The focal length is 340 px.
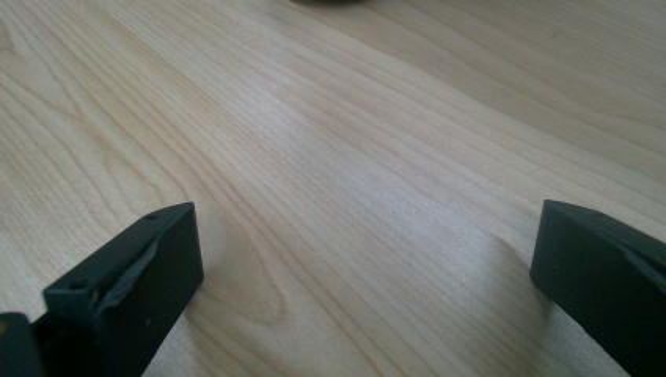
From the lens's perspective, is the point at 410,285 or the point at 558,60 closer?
the point at 410,285

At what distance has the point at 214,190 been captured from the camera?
0.138 m

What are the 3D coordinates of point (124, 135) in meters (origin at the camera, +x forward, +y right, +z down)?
(0.150, -0.092, -0.023)

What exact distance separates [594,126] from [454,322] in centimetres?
11.3

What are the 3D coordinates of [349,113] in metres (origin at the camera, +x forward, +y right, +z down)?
(0.156, 0.008, -0.034)

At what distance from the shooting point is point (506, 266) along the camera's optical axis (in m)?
0.124

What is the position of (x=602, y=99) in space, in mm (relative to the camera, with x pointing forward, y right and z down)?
(160, 128, -42)

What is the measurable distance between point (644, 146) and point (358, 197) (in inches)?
5.05

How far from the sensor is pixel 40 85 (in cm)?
16.3

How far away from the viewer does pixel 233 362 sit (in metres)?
0.110

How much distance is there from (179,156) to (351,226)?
3.10 inches

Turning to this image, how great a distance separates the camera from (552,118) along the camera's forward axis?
15.5cm

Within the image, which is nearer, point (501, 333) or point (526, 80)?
point (501, 333)

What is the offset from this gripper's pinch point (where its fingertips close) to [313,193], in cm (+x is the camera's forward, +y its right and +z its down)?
(2.5, -1.6, -0.4)

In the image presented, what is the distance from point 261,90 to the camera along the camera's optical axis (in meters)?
0.162

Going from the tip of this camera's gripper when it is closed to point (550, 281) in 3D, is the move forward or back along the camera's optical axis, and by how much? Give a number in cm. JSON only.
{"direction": "back", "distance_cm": 2.5}

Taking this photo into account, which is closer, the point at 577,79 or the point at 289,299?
the point at 289,299

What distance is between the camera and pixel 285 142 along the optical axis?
5.85 inches

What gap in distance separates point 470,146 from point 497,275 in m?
0.056

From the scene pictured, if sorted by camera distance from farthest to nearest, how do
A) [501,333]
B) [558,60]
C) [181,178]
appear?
[558,60] > [181,178] > [501,333]

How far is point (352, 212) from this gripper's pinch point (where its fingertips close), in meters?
0.022

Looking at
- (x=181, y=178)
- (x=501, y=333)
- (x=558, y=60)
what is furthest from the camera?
(x=558, y=60)

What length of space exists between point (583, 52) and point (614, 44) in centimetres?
1.9

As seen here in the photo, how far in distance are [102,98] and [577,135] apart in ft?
0.716

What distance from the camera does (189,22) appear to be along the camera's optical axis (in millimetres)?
184

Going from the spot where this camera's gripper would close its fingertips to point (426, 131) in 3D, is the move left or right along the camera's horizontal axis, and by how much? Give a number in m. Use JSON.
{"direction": "right", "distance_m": 0.033}

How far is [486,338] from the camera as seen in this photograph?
11.3cm
